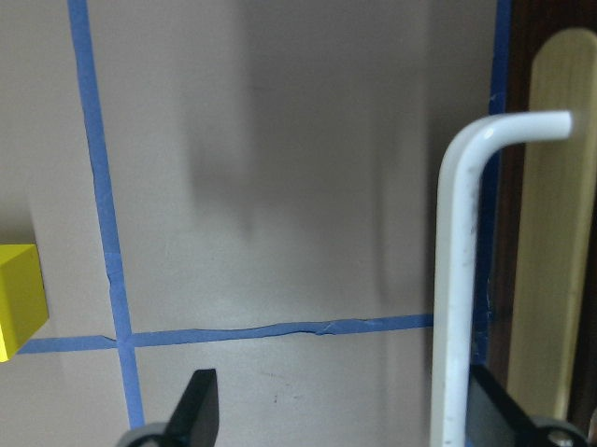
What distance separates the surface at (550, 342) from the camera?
6.5 in.

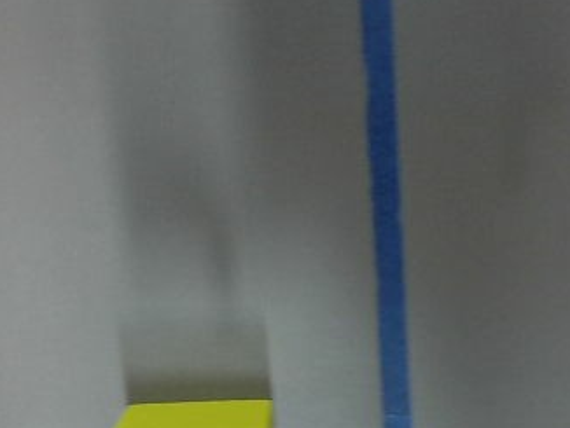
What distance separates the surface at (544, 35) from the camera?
10.2 in.

